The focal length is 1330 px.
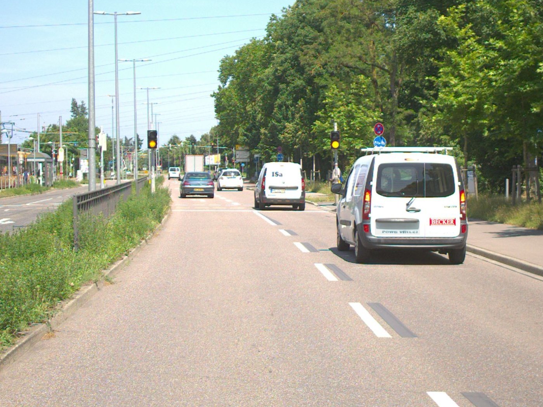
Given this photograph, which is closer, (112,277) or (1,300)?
(1,300)

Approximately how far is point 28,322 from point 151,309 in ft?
11.5

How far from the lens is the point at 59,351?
1096 centimetres

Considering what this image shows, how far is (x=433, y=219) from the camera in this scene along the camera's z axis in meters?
20.3

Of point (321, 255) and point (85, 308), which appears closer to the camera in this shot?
point (85, 308)

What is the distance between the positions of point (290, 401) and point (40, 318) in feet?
11.9

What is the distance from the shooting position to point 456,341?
12003 mm

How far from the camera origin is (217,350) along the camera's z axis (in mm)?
11231

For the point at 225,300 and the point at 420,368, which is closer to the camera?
the point at 420,368

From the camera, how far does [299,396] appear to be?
29.5 ft

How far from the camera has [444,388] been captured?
943 cm

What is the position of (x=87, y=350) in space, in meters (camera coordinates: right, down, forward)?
(-1.53, 1.22, 11.06)

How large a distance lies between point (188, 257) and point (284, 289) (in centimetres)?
592

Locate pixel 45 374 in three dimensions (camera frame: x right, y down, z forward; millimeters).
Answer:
(-1649, 1248, 9714)

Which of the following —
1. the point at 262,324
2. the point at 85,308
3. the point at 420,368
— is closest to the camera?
the point at 420,368

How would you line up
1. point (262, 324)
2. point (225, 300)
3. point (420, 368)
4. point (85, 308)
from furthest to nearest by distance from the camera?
point (225, 300) → point (85, 308) → point (262, 324) → point (420, 368)

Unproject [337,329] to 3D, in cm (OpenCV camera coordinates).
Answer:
(63, 120, 1267)

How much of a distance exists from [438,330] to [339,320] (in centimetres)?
123

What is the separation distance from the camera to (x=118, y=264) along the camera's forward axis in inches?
723

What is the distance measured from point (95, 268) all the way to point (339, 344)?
562 centimetres

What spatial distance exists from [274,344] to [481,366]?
79.6 inches

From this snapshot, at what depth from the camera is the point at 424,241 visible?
20299 millimetres

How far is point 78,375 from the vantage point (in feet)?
32.0
